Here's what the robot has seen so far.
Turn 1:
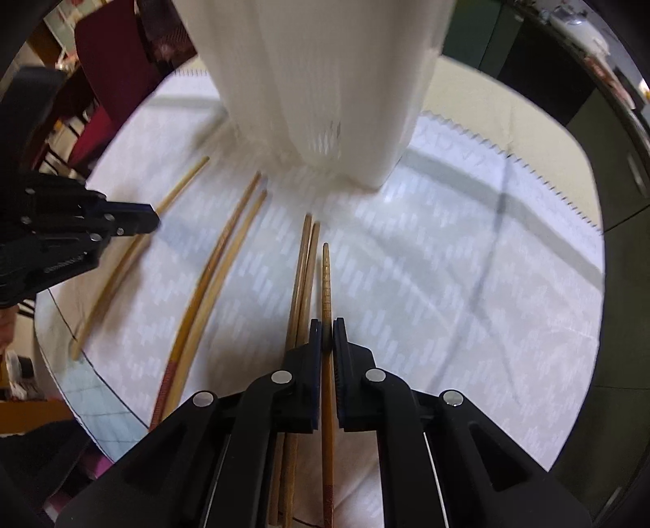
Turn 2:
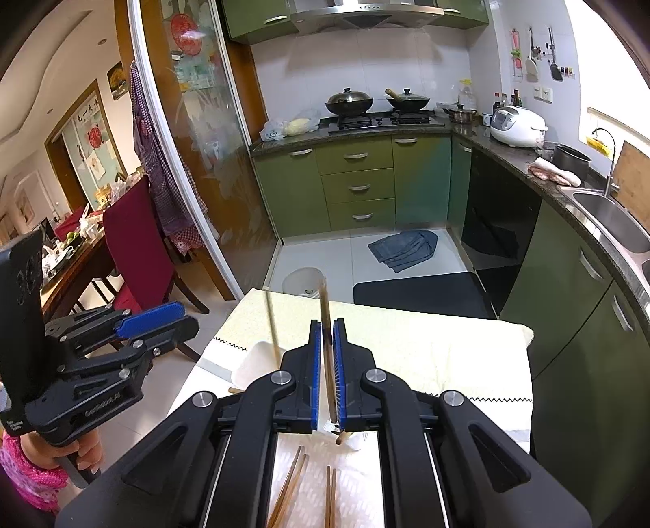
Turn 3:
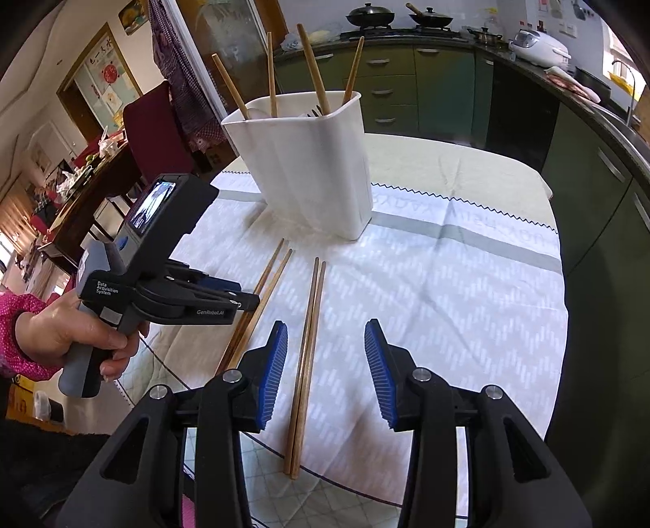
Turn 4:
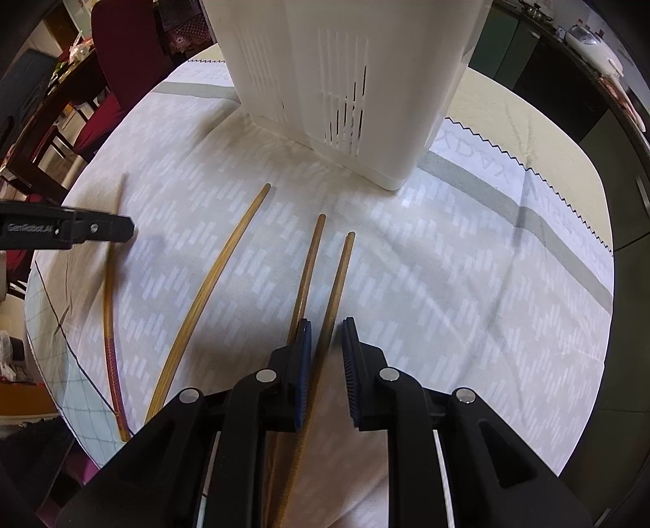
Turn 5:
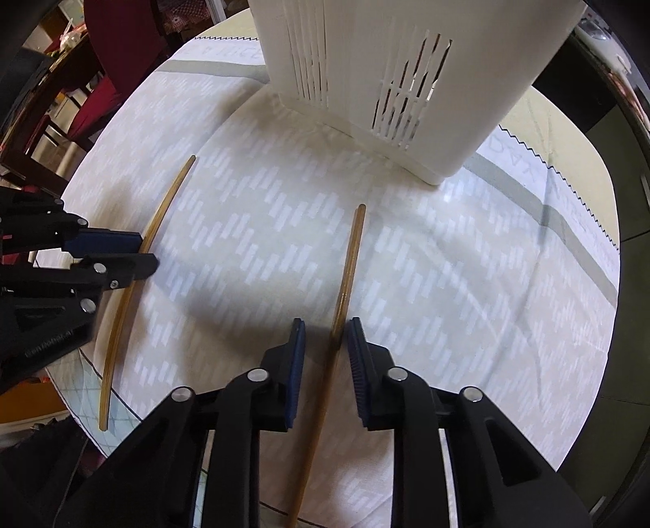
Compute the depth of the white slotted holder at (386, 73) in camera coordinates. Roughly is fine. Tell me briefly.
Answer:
I'd say 8 cm.
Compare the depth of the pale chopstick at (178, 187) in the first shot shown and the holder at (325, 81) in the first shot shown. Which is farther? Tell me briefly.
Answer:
The pale chopstick sits farther back.
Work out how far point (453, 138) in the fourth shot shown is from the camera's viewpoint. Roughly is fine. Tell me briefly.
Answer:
16 cm or so.
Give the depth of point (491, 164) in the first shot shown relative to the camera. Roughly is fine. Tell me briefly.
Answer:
It's about 17 cm away.
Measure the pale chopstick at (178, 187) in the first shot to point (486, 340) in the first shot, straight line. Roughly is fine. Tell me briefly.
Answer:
Estimated: 26 cm.
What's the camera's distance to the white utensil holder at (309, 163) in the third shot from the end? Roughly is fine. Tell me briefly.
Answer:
21 cm, roughly.
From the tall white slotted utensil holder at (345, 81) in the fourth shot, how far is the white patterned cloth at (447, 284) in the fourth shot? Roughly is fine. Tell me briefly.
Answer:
12 cm
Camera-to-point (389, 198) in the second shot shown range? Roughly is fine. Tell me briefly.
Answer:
Roughly 162 cm from the viewpoint.
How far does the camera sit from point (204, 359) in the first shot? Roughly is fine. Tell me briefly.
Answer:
Somewhere near 14 cm.
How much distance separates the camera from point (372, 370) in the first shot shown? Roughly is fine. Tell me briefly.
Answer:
Close to 8 cm.
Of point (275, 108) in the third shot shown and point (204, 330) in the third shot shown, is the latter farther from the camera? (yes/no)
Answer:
yes
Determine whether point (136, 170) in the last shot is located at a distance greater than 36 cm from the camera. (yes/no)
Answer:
no
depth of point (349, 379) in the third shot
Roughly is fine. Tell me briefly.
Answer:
Estimated at 21 cm.
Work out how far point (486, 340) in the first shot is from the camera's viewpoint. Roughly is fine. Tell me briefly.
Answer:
Its depth is about 13 cm.
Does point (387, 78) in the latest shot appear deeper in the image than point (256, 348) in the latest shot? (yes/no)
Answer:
no
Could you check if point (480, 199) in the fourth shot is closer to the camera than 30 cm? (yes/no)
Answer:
yes
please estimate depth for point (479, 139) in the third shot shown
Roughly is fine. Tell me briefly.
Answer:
The camera is 126 cm from point (479, 139) in the third shot shown.
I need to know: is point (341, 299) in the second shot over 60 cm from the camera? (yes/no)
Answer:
yes
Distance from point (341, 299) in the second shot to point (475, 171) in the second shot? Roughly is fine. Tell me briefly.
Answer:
approx 106 cm
